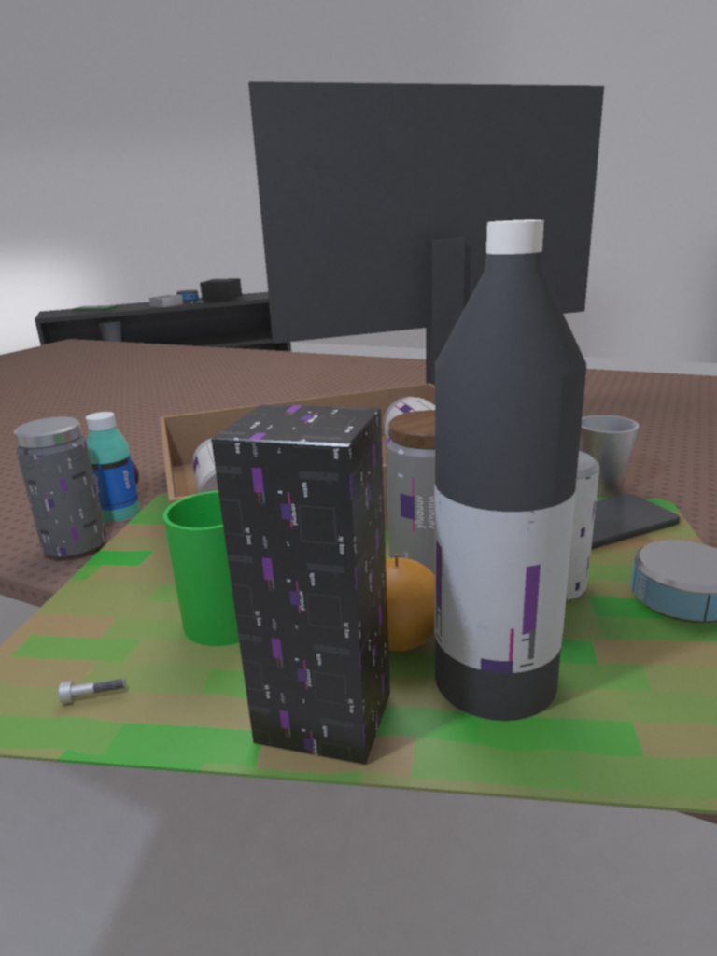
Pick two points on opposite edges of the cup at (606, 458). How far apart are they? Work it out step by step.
Real size ≈ 9.9 cm
Endpoints: (603, 496), (610, 415)
Apparent size = √((610 - 603)² + (496 - 415)²) = 81 px
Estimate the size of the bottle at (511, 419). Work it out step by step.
Real size ≈ 31.1 cm
Endpoints: (511, 221), (511, 720)
Apparent size = 720 - 221 = 499 px
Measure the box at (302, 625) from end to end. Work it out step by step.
Real size ≈ 22.0 cm
Endpoints: (295, 405), (306, 752)
Apparent size = √((306 - 295)² + (752 - 405)²) = 347 px
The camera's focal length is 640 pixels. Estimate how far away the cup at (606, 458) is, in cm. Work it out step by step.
Distance = focal length × real size / apparent size = 640 × 9.9 / 81 = 78.2 cm
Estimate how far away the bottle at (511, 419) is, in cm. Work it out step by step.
Distance = focal length × real size / apparent size = 640 × 31.1 / 499 = 39.9 cm
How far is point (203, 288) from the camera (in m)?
2.48
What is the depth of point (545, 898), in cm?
106.9
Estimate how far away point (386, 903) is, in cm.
107.3
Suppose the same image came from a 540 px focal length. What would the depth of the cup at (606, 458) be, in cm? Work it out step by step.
Distance = focal length × real size / apparent size = 540 × 9.9 / 81 = 66.0 cm
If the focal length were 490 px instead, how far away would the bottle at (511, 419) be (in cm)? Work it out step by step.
Distance = focal length × real size / apparent size = 490 × 31.1 / 499 = 30.5 cm
